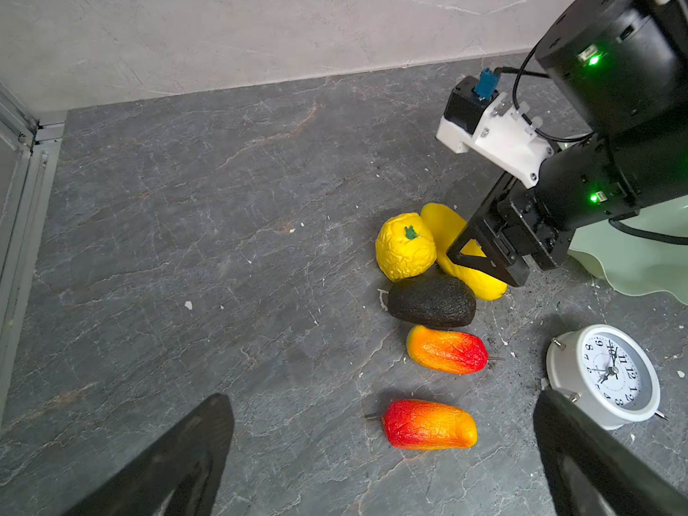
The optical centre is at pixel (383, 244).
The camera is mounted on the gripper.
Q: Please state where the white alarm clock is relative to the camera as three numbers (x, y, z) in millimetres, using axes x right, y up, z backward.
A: [207, -117, -299]
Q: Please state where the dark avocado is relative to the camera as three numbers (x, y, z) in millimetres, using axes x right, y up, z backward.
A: [49, -59, -313]
